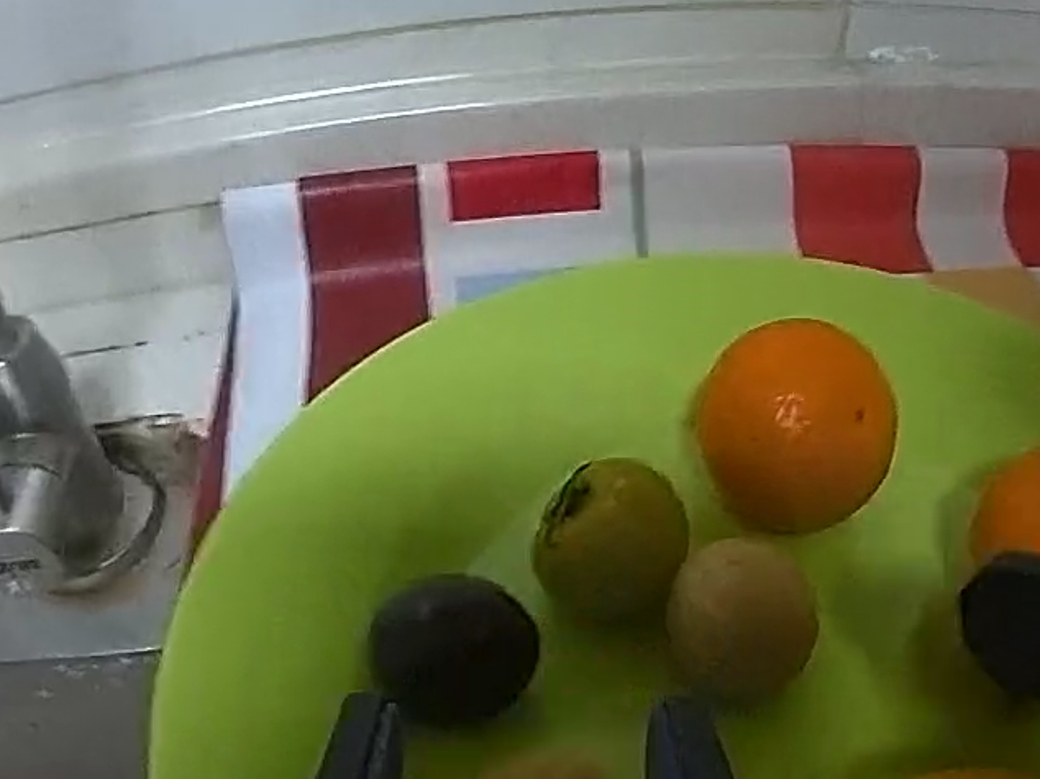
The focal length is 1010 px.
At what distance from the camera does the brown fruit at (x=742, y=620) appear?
16.0 cm.
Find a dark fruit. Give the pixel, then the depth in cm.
(x=455, y=653), 15.6 cm
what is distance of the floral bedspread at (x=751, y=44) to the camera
No floral bedspread in view, so I can't say.
